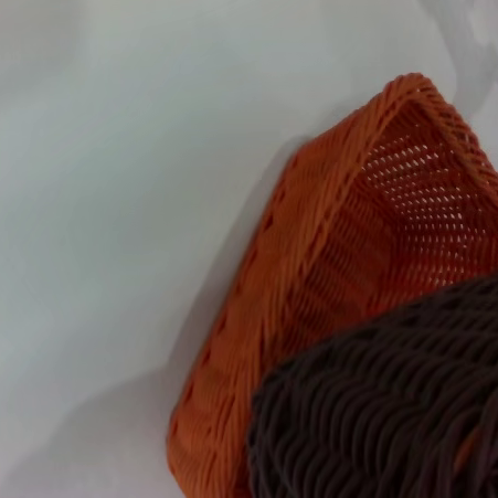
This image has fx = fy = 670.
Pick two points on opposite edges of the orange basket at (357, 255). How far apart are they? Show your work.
Physical span ≈ 25.7 cm
Edge pixels: (172, 414), (477, 142)
Apparent span = √((477 - 172)² + (414 - 142)²) = 409 px
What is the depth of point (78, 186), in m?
0.356
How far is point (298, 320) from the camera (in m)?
0.452
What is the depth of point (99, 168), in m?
0.363
